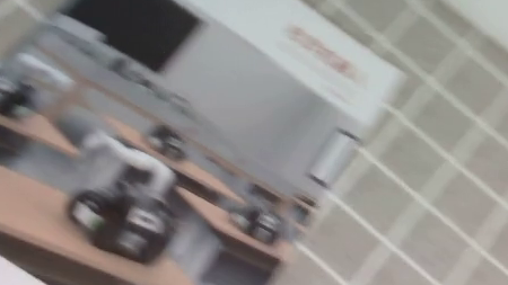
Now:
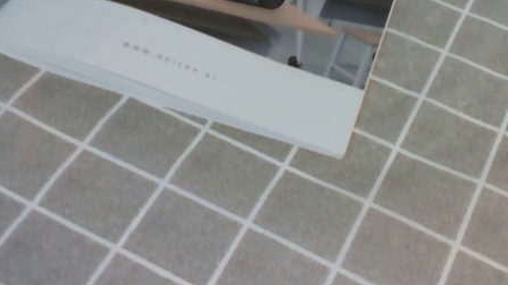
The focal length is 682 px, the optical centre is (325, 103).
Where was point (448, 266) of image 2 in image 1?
out of view
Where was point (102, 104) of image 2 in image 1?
out of view
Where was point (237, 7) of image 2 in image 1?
[109, 259]
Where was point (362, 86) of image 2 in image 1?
out of view
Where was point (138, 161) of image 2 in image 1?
out of view
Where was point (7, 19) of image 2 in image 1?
out of view
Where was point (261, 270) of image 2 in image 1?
out of view
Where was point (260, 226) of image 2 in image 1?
out of view
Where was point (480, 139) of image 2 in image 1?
out of view
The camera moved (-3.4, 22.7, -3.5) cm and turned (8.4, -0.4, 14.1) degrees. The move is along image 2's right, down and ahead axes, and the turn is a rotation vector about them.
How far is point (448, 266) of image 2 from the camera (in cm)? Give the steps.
Same point in image 1: out of view, so can't triangulate
Depth ≈ 33.4 cm
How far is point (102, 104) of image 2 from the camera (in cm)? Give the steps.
Same point in image 1: out of view, so can't triangulate
Depth ≈ 36.8 cm
